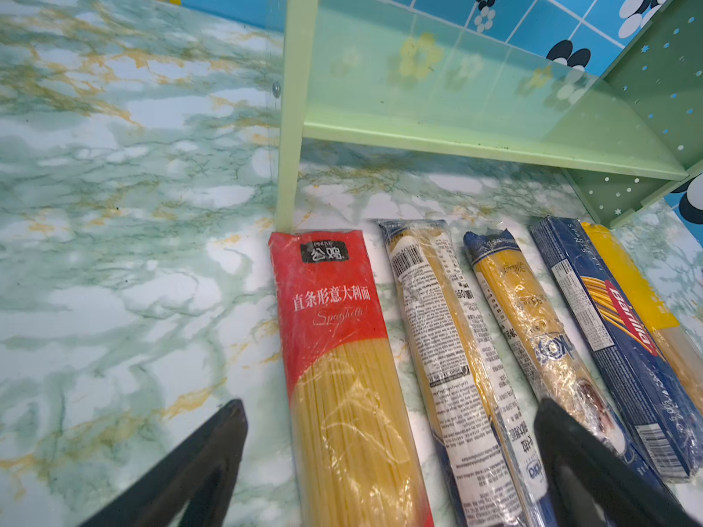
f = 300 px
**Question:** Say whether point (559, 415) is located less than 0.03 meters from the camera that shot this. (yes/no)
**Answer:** no

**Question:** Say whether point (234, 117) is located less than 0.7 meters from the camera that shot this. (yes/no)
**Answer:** yes

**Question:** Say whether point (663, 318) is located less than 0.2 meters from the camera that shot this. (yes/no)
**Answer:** no

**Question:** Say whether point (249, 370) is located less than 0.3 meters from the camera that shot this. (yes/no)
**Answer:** yes

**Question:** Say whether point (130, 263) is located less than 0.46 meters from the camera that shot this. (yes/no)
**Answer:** yes

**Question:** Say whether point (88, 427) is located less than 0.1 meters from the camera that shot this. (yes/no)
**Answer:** no

